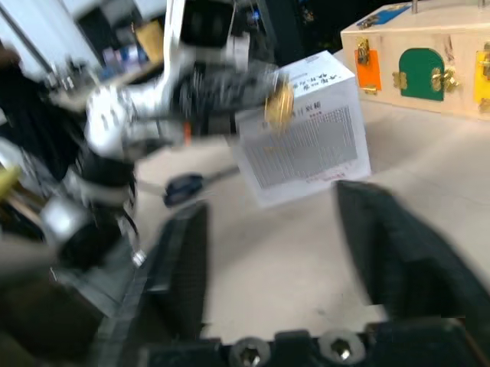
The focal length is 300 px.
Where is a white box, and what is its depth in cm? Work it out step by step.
Location: (306, 138)
Opposite edges: (233, 149), (361, 109)
Apparent size = sqrt((361 - 233)**2 + (149 - 109)**2) = 134 px
Physical size ~ 15.7 cm
Distance = focal length * physical size / apparent size = 300 * 15.7 / 134 = 35.1 cm
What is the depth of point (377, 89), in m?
0.513
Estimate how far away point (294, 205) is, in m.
0.423
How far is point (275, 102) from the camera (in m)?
0.175
